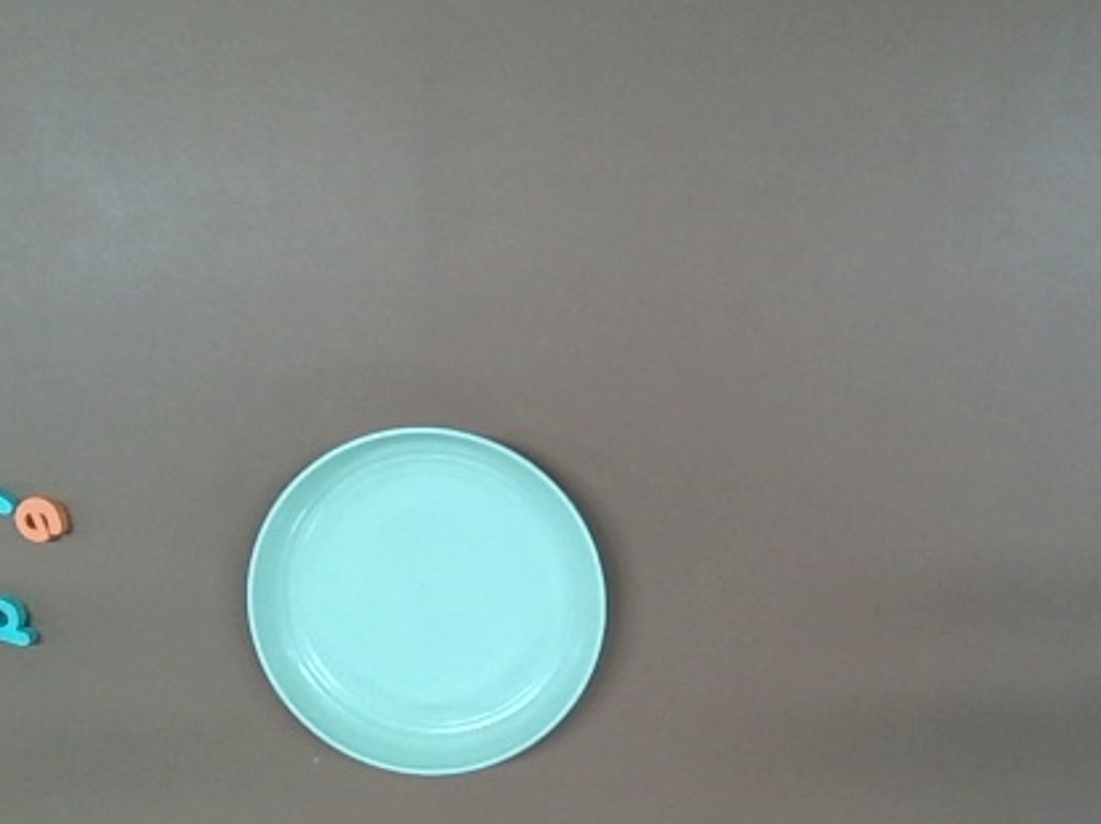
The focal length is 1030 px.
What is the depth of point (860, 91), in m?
0.54
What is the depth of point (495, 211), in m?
0.55
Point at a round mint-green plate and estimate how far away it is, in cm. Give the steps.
Location: (424, 564)
Opposite edges: (248, 602), (605, 602)
Size in the image = 605 - 248 = 357 px
Physical size ≈ 19.8 cm
Depth = focal length · physical size / size in the image = 1030 · 19.8 / 357 = 57.1 cm
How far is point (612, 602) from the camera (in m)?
0.59
